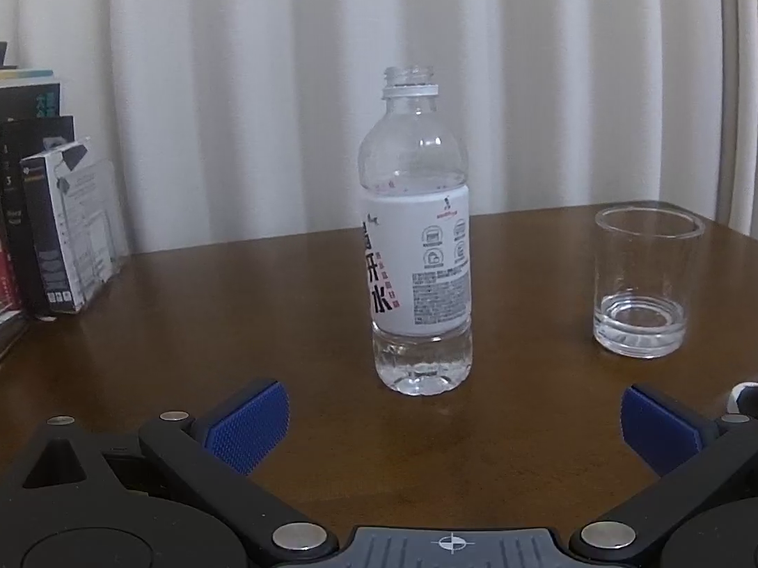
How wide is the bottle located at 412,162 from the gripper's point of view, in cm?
Best guess: 6 cm.
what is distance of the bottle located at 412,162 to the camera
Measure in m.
I'd estimate 0.26 m.
